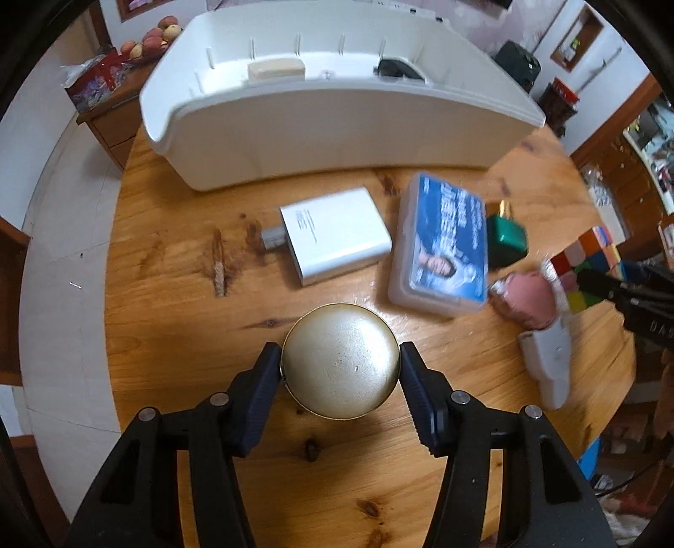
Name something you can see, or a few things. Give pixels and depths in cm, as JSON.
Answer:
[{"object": "white charger", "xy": [333, 236], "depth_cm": 13.9}, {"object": "round gold compact", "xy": [340, 363], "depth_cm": 10.2}, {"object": "beige block", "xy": [276, 70], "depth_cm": 18.5}, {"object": "pink heart-shaped case", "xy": [529, 295], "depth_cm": 16.0}, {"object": "wooden table", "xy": [177, 321], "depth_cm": 13.9}, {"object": "blue label", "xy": [447, 249], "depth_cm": 14.0}]

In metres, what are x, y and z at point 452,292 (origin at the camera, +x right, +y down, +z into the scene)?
(0.063, 0.006, 0.134)

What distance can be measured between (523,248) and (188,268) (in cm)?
22.8

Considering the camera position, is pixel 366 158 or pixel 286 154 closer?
pixel 286 154

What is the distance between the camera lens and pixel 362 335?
0.348 feet

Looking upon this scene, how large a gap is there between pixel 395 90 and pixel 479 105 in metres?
0.062

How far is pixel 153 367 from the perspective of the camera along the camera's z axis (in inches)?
5.03

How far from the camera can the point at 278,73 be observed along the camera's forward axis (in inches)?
7.46

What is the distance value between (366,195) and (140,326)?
16.9 centimetres

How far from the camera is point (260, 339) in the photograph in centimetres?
14.3

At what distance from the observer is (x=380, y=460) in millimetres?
132

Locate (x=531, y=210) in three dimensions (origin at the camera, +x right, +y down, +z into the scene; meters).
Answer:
(0.204, -0.075, 0.210)

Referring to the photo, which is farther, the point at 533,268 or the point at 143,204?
the point at 533,268

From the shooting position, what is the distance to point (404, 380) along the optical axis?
3.99 inches

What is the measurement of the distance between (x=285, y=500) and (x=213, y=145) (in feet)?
0.710

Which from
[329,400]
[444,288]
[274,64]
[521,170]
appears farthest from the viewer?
[521,170]

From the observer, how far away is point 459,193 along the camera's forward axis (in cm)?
15.4

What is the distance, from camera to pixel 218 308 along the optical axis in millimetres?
145
